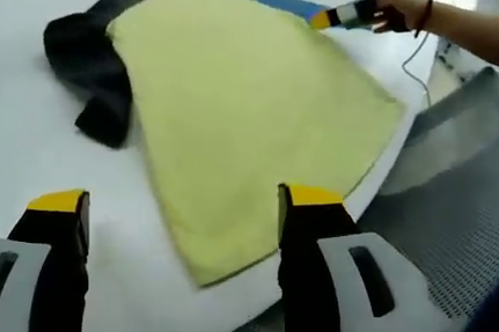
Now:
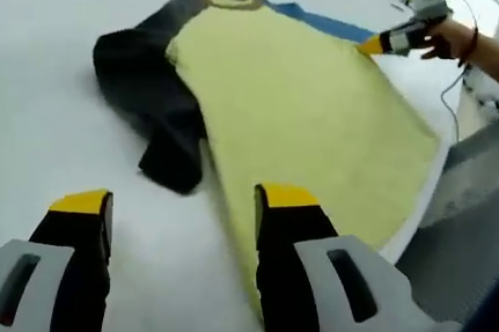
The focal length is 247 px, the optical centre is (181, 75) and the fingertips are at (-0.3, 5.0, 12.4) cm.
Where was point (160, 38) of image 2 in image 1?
[101, 20]
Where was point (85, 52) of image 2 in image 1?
[39, 38]
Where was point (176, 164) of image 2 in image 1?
[107, 123]
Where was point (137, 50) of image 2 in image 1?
[80, 31]
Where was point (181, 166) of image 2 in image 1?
[112, 127]
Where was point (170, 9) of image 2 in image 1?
out of view
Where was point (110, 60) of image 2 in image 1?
[58, 42]
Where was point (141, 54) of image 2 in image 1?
[84, 35]
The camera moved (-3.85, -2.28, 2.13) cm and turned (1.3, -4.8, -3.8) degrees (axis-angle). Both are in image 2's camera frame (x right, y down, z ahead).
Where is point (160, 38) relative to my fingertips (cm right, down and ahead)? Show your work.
Match in image 1: (101, 20)
Lens distortion: too large to triangulate
Depth ≈ 24.0 cm
Right of the camera = (x - centre x) · depth / focal length = (160 - 181) · 24.0 / 247 = -2.0 cm
Down from the camera = (y - centre y) · depth / focal length = (38 - 75) · 24.0 / 247 = -3.6 cm
From the fingertips = (right, down, depth) - fingertips = (-2.0, -3.6, 24.0) - (-0.3, 5.0, 12.4) = (-1.7, -8.6, 11.6) cm
Between the fingers? no
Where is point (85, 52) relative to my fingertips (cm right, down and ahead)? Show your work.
Match in image 1: (39, 38)
Lens distortion: too large to triangulate
Depth ≈ 26.1 cm
Right of the camera ≈ -10.8 cm
Down from the camera ≈ -2.6 cm
From the fingertips = (right, down, depth) - fingertips = (-10.8, -2.6, 26.1) - (-0.3, 5.0, 12.4) = (-10.5, -7.6, 13.7) cm
Between the fingers? no
